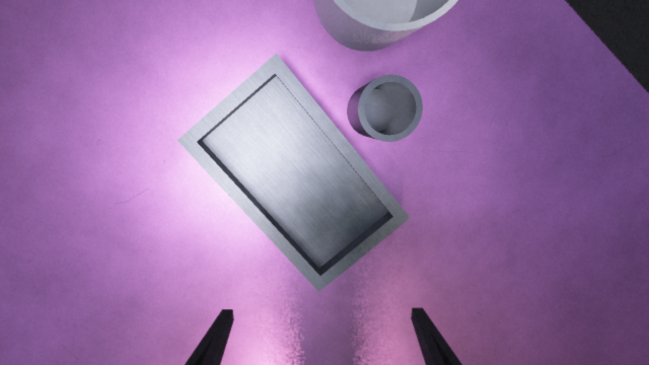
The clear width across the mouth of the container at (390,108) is 3.0 cm.
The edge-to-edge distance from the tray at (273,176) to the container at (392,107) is 1.0 cm.
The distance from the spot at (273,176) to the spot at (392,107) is 9.6 cm.
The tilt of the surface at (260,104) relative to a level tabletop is 0 degrees.
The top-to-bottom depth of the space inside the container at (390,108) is 4.3 cm.
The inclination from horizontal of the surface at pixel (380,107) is 0 degrees.
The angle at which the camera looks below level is 79 degrees.
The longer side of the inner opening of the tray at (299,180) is 12.2 cm.
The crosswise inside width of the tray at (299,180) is 6.6 cm.
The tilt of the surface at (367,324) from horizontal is 0 degrees.
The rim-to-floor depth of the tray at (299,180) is 1.3 cm.
